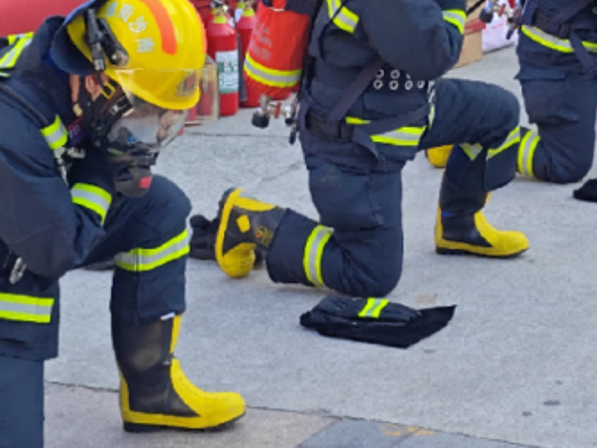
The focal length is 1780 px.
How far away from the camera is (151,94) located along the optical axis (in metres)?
4.43

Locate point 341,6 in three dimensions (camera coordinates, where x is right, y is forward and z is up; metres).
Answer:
(0.14, 5.84, 0.72)

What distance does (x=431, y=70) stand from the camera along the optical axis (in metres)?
5.80

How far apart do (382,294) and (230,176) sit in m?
2.00

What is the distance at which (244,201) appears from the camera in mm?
6519

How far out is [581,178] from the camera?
7846 millimetres

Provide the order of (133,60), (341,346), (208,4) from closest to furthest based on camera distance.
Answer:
(133,60) < (341,346) < (208,4)

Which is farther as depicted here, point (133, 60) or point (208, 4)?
point (208, 4)

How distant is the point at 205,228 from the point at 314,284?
0.74 meters

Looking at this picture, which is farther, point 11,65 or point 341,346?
point 341,346

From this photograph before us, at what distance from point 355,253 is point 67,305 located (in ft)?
3.46

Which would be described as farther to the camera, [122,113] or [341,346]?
[341,346]

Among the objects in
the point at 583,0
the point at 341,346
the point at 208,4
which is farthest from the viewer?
the point at 208,4

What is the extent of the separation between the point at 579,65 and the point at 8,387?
3.60 meters

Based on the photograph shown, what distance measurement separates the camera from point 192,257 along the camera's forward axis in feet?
22.7

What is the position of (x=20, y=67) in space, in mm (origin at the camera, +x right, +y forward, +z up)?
(-707, 4600, 401)

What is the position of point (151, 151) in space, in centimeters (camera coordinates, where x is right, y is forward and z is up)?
(-38, 461, 19)

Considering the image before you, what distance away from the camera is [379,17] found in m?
5.74

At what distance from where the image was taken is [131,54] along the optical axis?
4.41 m

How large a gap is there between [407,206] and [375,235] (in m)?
1.48

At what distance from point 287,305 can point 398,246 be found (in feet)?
1.56

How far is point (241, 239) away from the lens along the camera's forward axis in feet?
21.3

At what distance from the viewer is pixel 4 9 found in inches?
323
